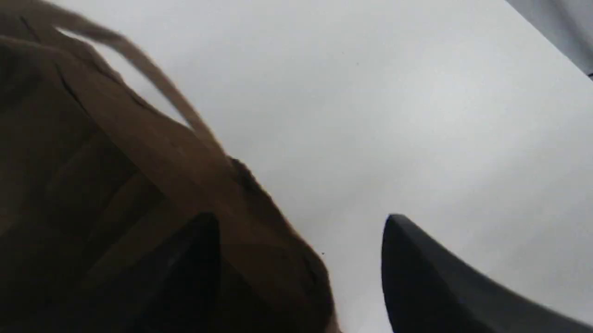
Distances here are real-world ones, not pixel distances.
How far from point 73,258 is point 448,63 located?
14.94 inches

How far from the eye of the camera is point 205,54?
43.9 centimetres

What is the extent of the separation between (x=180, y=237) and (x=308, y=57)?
0.351m

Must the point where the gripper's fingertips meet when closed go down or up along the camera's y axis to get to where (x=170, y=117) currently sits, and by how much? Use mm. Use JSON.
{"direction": "up", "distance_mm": 54}

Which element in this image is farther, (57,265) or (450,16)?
(450,16)

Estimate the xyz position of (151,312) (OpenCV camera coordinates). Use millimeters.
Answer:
(-24, 27, 69)

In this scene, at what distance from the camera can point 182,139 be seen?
1.313ft

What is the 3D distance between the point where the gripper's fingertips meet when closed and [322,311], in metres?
0.251

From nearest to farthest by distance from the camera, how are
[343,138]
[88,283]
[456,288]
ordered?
1. [456,288]
2. [88,283]
3. [343,138]

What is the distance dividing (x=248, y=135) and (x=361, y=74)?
0.418 ft

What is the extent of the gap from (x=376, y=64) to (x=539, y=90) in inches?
6.08

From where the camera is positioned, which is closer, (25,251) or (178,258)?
(178,258)

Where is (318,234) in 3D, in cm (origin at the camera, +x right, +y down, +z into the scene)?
(1.6, 8.0, 36.8)

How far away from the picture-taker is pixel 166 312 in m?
0.077

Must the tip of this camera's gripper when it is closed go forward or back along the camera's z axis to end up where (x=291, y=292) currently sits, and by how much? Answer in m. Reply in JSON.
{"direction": "forward", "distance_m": 0.230}

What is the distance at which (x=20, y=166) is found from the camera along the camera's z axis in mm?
361

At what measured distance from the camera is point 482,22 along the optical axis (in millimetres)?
436

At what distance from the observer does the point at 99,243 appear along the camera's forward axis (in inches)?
13.66

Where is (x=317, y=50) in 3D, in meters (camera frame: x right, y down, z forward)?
(0.017, -0.095, 0.433)

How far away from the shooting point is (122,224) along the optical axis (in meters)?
0.353

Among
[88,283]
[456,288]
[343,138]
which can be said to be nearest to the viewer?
[456,288]

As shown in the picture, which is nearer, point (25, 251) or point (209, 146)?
point (25, 251)

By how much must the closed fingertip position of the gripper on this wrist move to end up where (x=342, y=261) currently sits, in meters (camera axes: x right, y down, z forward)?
(0.036, 0.072, 0.239)

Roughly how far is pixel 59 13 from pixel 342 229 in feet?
1.241

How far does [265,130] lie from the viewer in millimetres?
405

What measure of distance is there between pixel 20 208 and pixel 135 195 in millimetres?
90

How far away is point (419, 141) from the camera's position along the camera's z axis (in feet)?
1.288
